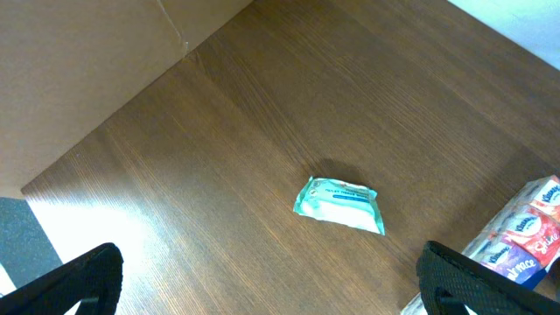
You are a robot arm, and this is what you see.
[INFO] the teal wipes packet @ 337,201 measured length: 11.0 cm
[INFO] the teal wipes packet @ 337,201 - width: 5.7 cm
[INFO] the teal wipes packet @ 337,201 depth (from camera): 39.0 cm
